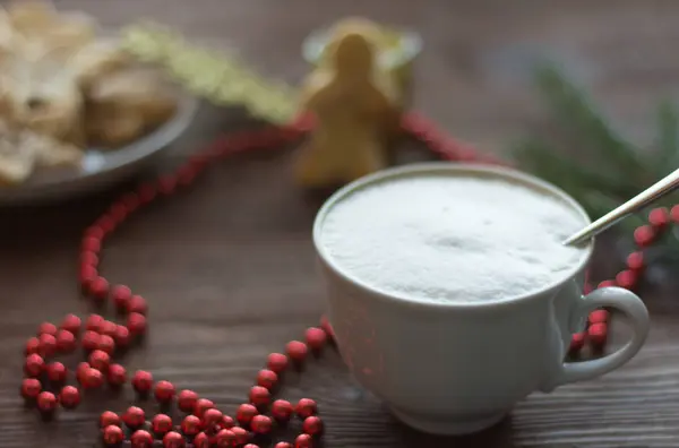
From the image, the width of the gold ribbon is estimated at 0.9 in.
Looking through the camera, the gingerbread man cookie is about 25.2 in away.
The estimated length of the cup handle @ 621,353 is 1.7 in.
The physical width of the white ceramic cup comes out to 3.5 in.
